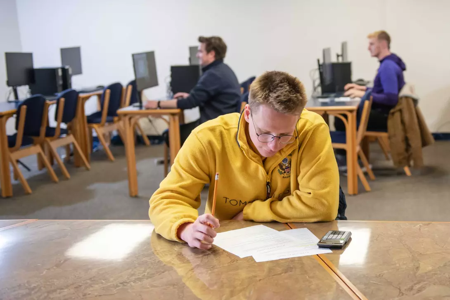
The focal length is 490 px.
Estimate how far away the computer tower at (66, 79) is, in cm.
579.3
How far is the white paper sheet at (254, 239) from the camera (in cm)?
131.3
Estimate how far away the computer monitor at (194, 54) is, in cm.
585.2
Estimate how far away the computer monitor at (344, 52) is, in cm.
581.6
